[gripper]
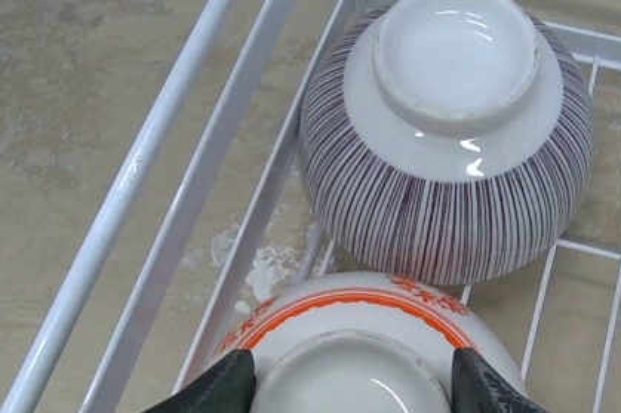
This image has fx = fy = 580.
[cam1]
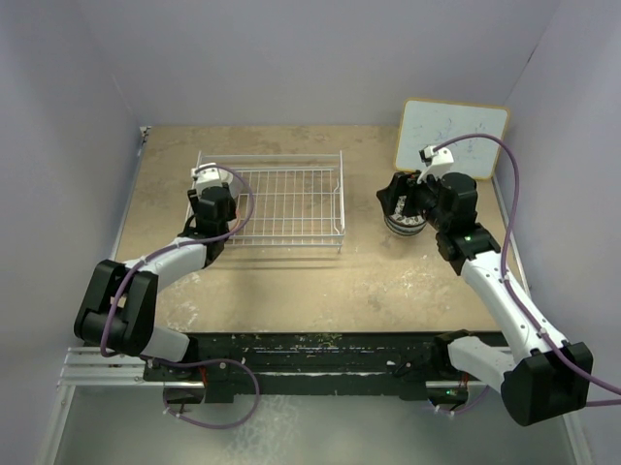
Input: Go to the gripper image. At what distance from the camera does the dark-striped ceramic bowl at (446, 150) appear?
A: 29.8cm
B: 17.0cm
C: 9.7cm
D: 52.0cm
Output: B
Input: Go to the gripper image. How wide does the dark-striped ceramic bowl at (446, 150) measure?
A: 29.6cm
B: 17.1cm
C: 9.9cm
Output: C
